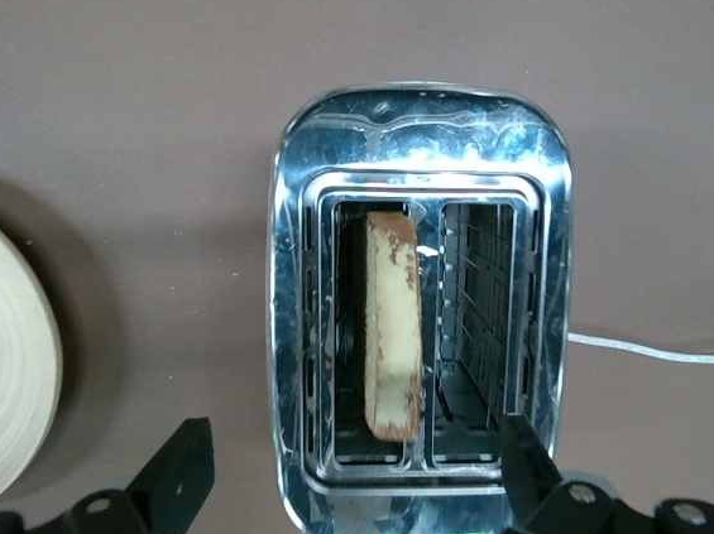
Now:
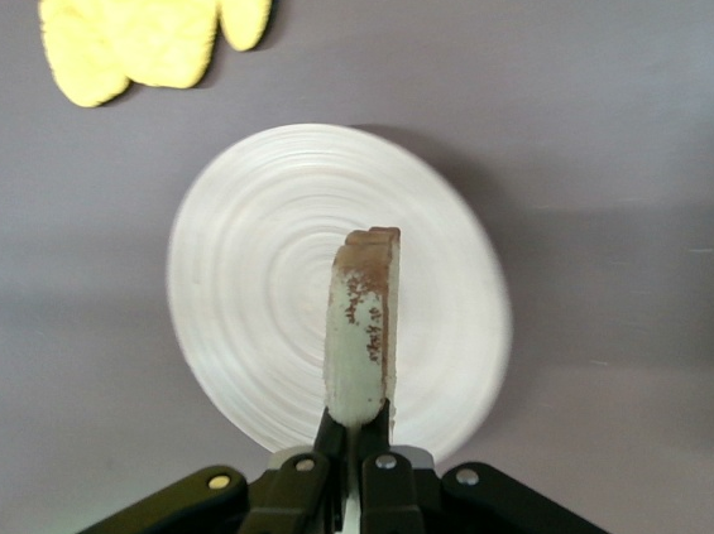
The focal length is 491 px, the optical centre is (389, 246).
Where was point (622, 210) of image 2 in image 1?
[169, 242]
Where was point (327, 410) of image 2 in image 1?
on the gripper
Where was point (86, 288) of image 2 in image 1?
out of view
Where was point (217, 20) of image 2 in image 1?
out of view
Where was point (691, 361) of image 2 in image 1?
[238, 366]
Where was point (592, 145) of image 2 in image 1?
[139, 188]
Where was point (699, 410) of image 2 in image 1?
[250, 408]
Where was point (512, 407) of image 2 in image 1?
[98, 429]
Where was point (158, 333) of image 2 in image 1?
out of view
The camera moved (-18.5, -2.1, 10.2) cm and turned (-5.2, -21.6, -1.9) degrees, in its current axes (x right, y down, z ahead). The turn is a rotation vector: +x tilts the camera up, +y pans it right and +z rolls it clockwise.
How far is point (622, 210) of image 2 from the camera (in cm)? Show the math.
Same point in image 1: (169, 242)
Lens distortion: small
Corrected for the turn = (169, 242) rotated by (5.2, 21.6, 1.9) degrees = (368, 195)
Shift in x = 368 - 622 = -254 px
Pixels from centre = 368 - 389 = -21 px
Depth = (focal length * move right - pixels from centre * move ahead) / shift = (491 * (-18.5) - (-21) * 10.2) / (-254) = (-9083.5 - (-214.2)) / (-254) = -8869.3 / (-254) = 34.9 cm
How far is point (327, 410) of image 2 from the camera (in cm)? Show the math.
Same point in image 1: it moves with the camera, so can't triangulate
Depth: about 14.8 cm
